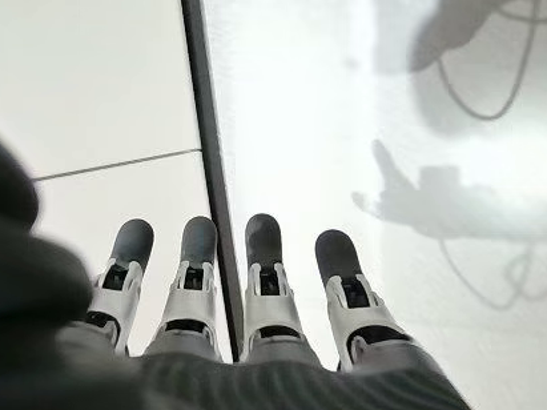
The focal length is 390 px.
In this photo, of the spot at pixel x=209, y=1 and the spot at pixel x=534, y=234, the one closer to the camera is the spot at pixel x=534, y=234.
The spot at pixel x=434, y=298 is at a depth of 623 mm.
As far as I can tell, the spot at pixel x=495, y=342 is 605 mm from the camera.
The segment joining the spot at pixel x=475, y=152 and the spot at pixel x=209, y=1 has a length of 459 mm.
The distance from the camera to the spot at pixel x=475, y=152 comes out to 568 mm.
As far as I can tell, the spot at pixel x=373, y=75 is 607 mm from the camera.
A straight line from the spot at pixel x=534, y=234 to the spot at pixel x=434, y=298 would be 148 mm long.
